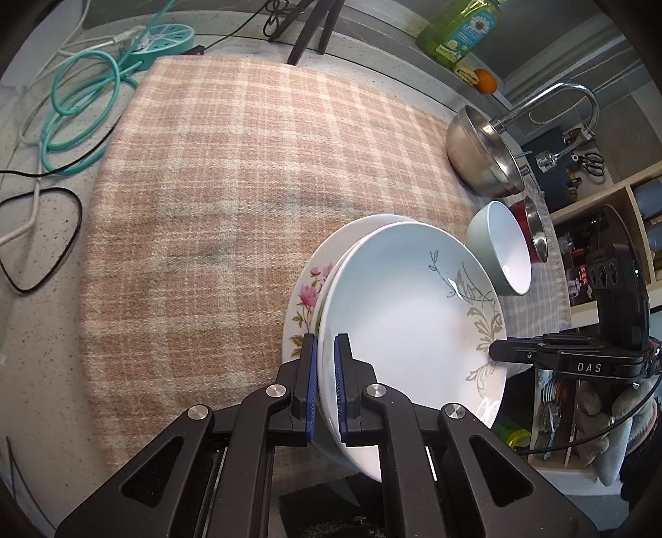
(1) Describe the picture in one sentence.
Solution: A black gripper reaches toward white floral plates on a checked cloth, with bowls, a green bottle and coiled cables around the edges.
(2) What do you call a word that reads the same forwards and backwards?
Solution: A palindrome
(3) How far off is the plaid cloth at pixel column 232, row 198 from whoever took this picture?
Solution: That's 16.8 centimeters.
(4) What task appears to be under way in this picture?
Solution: A gripper seems to be handling or stacking plates on a cloth-covered counter.
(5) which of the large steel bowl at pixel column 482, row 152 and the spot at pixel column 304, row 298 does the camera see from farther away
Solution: The large steel bowl, it's more distant.
